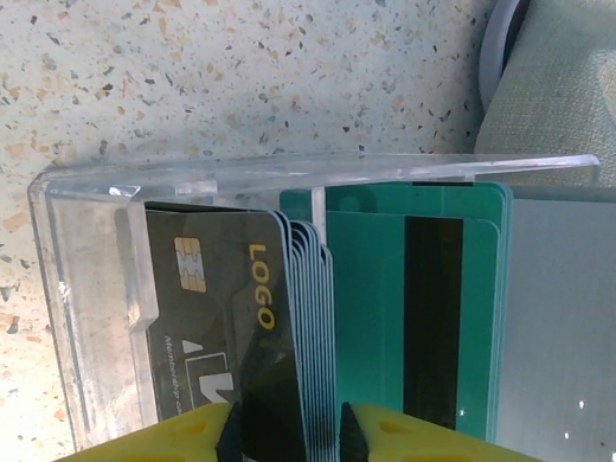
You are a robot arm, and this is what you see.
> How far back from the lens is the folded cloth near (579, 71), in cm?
13.7
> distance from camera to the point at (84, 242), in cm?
11.6
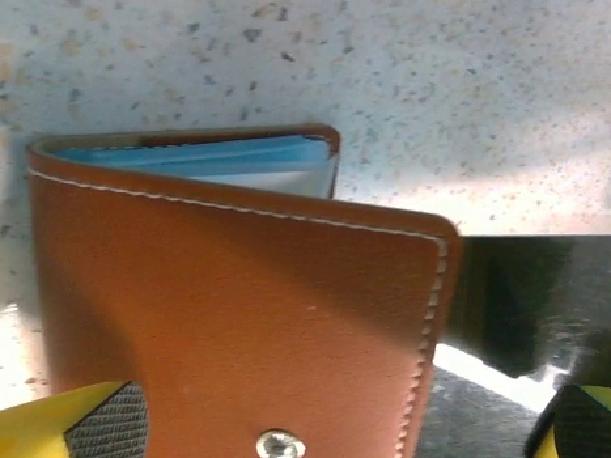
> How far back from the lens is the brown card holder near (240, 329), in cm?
9.3
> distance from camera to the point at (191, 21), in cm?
10.8
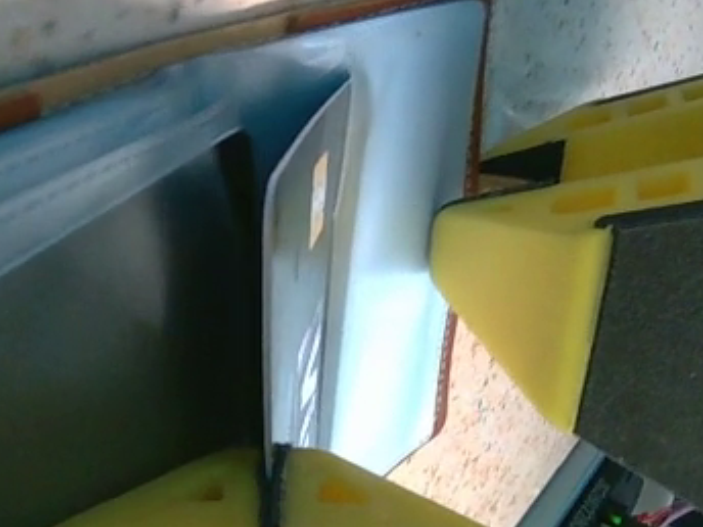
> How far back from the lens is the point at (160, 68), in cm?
9.0
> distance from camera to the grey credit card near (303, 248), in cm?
10.9
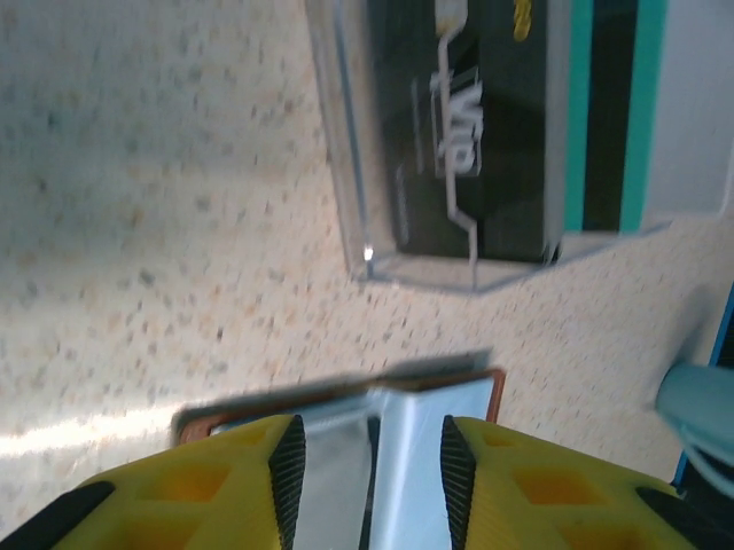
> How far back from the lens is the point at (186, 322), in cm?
13.7
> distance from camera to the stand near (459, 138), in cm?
13.9
